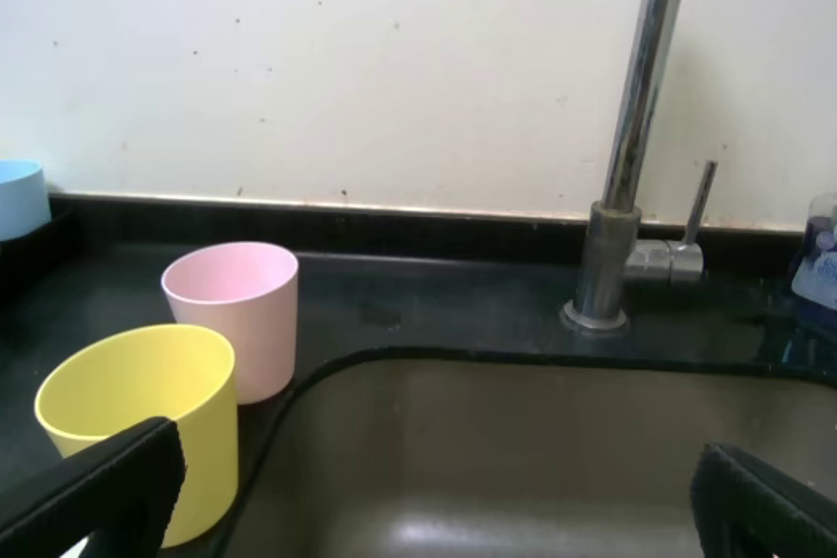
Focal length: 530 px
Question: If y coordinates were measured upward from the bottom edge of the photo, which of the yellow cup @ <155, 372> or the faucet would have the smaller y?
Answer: The yellow cup

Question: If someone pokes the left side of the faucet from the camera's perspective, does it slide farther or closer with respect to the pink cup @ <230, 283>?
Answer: Farther

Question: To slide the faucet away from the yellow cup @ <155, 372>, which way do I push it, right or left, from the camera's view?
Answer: Right

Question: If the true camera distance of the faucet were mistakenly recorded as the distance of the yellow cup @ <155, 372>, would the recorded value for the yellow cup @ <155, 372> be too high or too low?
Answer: Too high

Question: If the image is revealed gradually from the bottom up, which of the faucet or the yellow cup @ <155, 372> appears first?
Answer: The yellow cup

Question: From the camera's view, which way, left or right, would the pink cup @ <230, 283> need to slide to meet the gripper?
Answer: Right

